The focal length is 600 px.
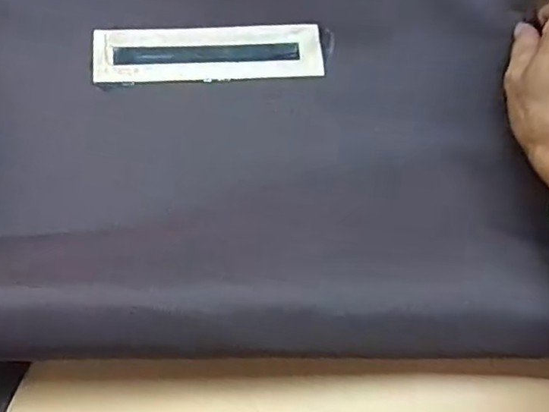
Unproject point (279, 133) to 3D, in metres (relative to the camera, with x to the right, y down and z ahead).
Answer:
(0.001, -0.049, 0.399)

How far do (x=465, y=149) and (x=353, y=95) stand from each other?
0.078m

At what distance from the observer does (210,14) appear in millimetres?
415

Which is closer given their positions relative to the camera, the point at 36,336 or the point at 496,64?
the point at 36,336

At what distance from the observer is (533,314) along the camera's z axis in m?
0.327

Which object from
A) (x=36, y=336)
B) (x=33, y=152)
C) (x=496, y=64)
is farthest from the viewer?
(x=496, y=64)

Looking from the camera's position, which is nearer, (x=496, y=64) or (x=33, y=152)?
(x=33, y=152)

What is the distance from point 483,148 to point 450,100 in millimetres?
39

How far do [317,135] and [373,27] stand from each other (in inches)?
3.62

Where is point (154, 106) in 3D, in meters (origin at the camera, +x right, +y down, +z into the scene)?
(-0.082, -0.068, 0.390)

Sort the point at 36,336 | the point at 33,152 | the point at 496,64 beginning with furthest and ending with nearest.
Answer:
the point at 496,64 > the point at 33,152 > the point at 36,336

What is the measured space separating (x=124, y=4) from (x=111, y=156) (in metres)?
0.116

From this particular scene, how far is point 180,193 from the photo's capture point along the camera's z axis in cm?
37.9

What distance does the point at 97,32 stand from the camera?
39.6 cm

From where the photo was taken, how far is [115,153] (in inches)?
14.98

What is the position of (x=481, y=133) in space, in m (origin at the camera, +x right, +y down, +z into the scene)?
(0.125, -0.046, 0.387)

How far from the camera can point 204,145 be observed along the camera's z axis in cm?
39.0

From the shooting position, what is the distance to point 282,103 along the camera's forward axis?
1.323 feet

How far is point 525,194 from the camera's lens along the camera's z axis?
0.372 metres

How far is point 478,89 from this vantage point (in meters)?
0.402

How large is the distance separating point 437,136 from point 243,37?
14.6 centimetres

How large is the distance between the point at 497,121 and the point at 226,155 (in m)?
0.171
